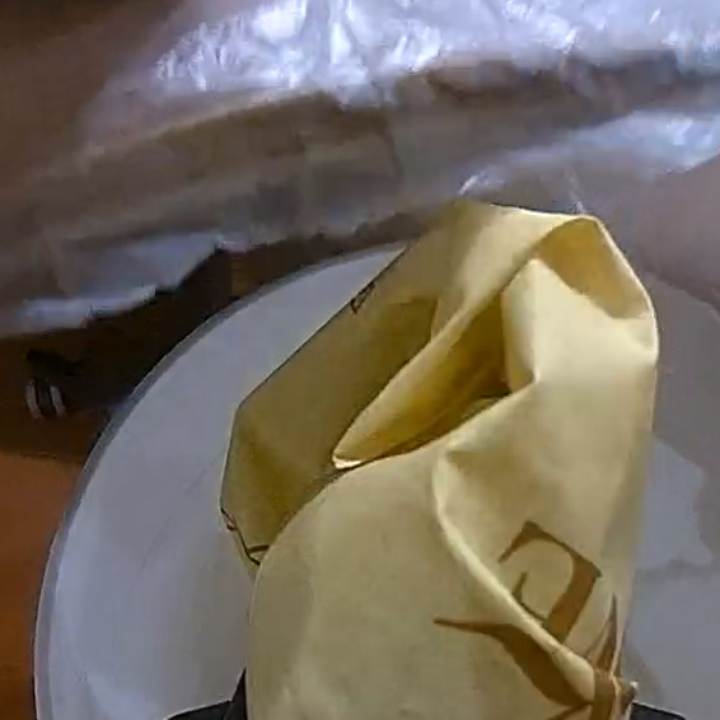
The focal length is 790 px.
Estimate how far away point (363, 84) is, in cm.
6.8
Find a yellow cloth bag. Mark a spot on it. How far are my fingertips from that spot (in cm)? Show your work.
Where the fingertips would meet: at (422, 677), depth: about 13.1 cm
Yellow cloth bag: at (433, 482), depth: about 7.1 cm
Ahead = object depth - fingertip depth = 7.1 - 13.1 = -6.0 cm
Right of the fingertips: about 0.1 cm
Down from the fingertips: about -3.4 cm
Distance = sqrt(ahead^2 + right^2 + down^2) = sqrt((-6.0)^2 + 0.1^2 + (-3.4)^2) = 6.9 cm
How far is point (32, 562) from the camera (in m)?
0.97
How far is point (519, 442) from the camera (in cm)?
7.3
